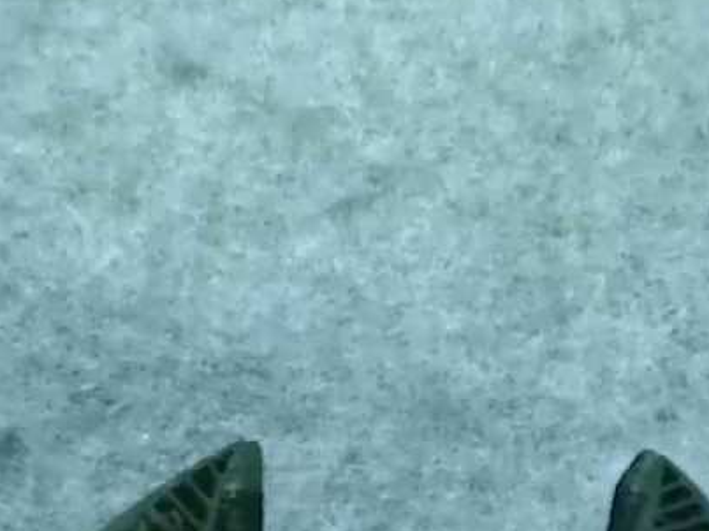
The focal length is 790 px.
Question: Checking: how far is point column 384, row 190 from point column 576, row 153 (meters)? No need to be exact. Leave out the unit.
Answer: 0.04

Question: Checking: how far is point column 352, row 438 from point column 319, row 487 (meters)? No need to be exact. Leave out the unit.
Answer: 0.01

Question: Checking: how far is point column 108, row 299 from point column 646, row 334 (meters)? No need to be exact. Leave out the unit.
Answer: 0.10

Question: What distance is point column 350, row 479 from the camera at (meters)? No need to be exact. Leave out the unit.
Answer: 0.14

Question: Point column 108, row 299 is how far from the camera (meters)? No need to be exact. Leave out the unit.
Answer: 0.14

